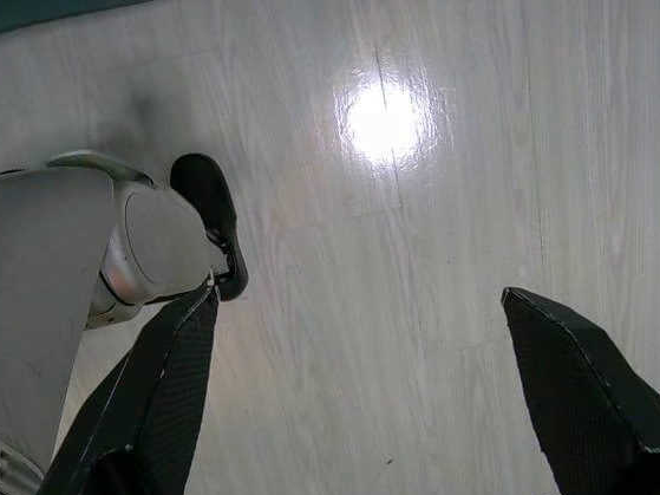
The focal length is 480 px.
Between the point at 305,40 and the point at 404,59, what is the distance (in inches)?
4.89

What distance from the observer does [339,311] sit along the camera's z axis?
663 mm

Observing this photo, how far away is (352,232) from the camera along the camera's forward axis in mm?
637

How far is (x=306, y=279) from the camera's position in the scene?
644 mm

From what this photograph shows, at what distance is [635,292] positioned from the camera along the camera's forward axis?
0.715 m

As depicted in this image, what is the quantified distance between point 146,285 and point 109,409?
18.6 centimetres

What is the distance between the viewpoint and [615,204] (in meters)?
0.676

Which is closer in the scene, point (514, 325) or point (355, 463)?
point (514, 325)

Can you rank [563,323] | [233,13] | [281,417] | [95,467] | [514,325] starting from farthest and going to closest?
[281,417] > [233,13] > [514,325] > [563,323] > [95,467]

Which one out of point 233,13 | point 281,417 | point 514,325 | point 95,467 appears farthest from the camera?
point 281,417

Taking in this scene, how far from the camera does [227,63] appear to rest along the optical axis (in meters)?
0.561

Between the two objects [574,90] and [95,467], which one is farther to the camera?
[574,90]

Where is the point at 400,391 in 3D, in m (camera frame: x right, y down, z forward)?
(0.104, 0.212, 0.710)

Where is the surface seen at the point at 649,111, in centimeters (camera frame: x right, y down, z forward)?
(42.9, -18.2, 64.4)

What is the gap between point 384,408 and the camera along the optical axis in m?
0.712

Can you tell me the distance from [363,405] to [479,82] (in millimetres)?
475

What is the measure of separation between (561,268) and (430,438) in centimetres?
32.0

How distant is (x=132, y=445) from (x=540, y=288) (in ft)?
2.323

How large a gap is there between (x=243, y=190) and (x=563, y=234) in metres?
0.447

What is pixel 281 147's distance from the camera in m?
0.595

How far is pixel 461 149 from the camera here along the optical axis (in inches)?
24.71

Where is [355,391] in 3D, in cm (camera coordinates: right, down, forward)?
(3.7, 20.9, 69.9)

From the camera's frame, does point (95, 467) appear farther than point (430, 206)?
No
